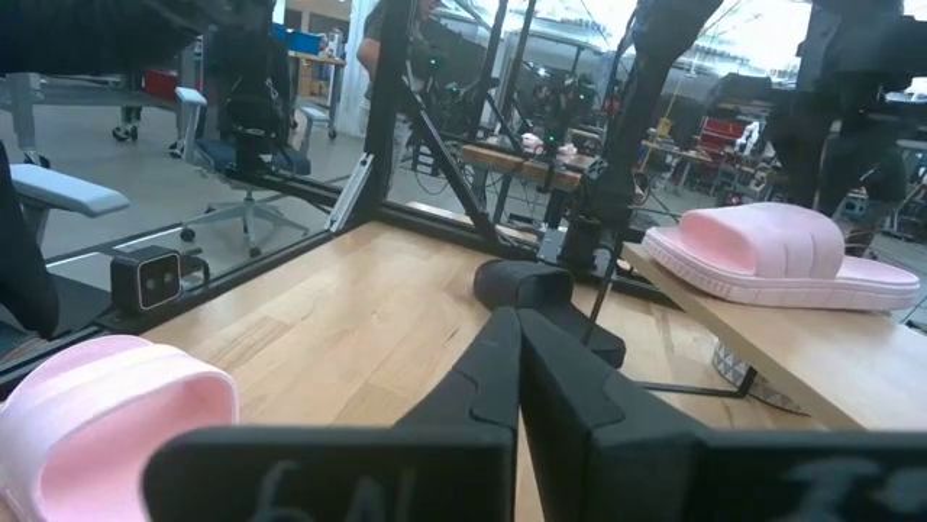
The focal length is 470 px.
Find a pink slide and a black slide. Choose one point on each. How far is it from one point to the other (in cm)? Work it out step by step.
Pink slide: at (755, 253), depth ≈ 32.0 cm
Black slide: at (513, 283), depth ≈ 53.7 cm
Gap in the image plane ≈ 14.6 cm
Depth gap = 53.7 - 32.0 = 21.7 cm
Straight-line distance = √(gap in the image plane² + depth gap²) = √(14.6² + 21.7²) = 26.2 cm
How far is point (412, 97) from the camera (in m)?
0.75
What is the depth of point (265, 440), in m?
0.04
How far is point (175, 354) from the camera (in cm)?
28.2
